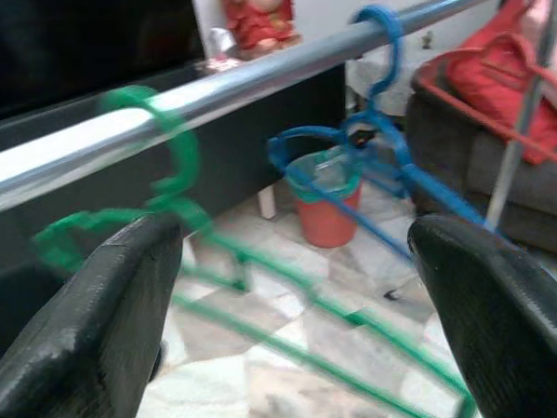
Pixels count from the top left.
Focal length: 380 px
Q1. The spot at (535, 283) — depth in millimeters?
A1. approximately 64 mm

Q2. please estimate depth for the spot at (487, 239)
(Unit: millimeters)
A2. approximately 77 mm

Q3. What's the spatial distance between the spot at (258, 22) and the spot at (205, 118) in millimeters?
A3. approximately 1223 mm

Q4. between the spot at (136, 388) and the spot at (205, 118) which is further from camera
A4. the spot at (205, 118)

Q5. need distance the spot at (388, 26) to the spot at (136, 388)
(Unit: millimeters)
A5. approximately 259 mm

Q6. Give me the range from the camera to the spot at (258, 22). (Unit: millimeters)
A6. approximately 1276 mm

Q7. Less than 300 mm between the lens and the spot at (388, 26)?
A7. yes

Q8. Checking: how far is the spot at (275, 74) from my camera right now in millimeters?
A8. approximately 218 mm

